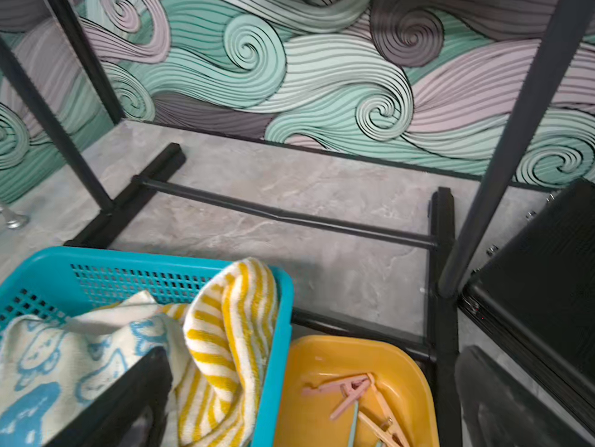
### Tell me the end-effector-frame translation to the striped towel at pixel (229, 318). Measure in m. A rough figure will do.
0.08 m left, 0.15 m down, 0.16 m forward.

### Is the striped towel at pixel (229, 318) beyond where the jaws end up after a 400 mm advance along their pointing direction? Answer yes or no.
No.

